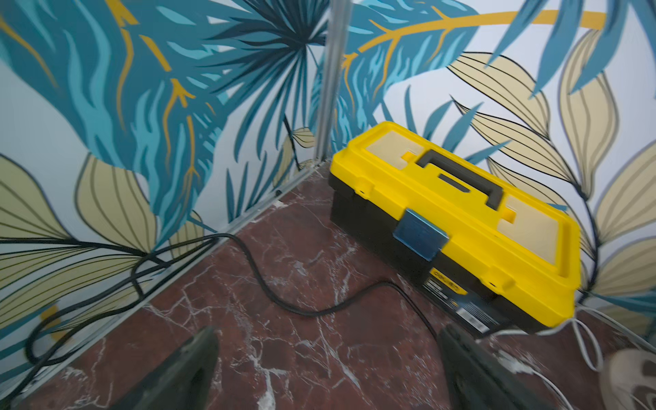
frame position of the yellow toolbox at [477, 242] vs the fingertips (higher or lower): higher
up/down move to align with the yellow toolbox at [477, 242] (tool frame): down by 0.086m
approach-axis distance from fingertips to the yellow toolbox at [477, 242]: 0.179m
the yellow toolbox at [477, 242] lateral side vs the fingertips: right
